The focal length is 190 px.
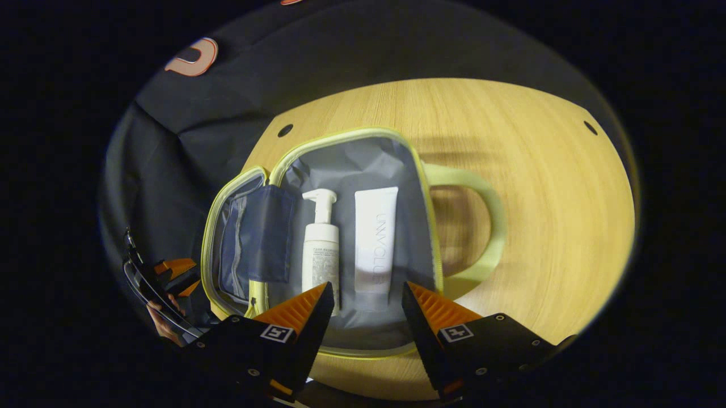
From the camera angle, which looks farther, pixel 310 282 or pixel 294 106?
pixel 294 106

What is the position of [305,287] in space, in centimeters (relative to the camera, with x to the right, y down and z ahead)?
(-6.5, 9.8, 17.9)

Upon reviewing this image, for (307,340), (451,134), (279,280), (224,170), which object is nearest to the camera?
(307,340)

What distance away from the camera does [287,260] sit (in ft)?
0.732

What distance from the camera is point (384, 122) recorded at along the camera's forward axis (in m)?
0.296

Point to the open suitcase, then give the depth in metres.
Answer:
(351, 164), 0.264 metres

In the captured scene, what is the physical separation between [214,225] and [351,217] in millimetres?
307

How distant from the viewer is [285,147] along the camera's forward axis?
0.384 m

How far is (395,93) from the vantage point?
31.6 centimetres

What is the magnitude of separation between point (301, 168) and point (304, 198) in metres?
0.056

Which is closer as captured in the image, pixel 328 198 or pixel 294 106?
pixel 328 198

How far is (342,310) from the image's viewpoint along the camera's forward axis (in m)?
0.199

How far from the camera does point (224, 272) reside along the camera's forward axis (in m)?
0.266

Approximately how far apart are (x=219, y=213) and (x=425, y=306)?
0.415 m

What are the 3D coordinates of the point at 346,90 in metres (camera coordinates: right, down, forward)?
(-0.046, -0.358, 0.378)

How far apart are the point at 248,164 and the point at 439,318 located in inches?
22.63

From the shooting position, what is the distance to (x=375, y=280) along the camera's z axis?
7.65 inches

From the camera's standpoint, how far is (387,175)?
0.818 feet
